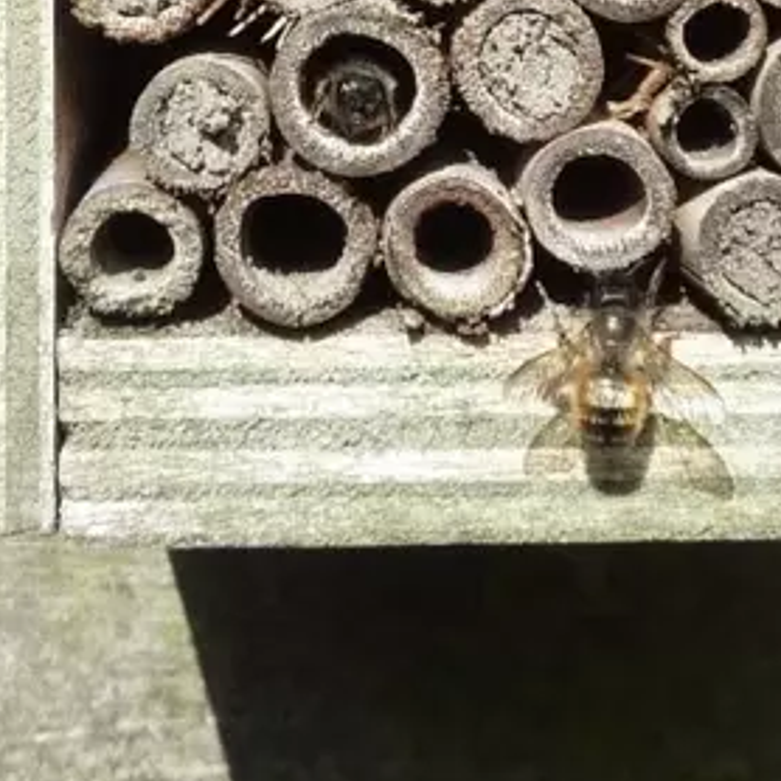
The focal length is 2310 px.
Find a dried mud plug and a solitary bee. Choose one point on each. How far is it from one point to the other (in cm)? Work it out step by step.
Dried mud plug: pixel (759, 248), depth ≈ 14.4 cm
Solitary bee: pixel (619, 397), depth ≈ 14.1 cm
Offset in the image plane ≈ 1.3 cm
Depth offset = 14.4 - 14.1 = 0.3 cm
Distance = sqrt(offset in the image plane^2 + depth offset^2) = sqrt(1.3^2 + 0.3^2) = 1.3 cm
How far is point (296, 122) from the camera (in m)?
0.14
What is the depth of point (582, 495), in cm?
14.5
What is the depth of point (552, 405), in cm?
14.3
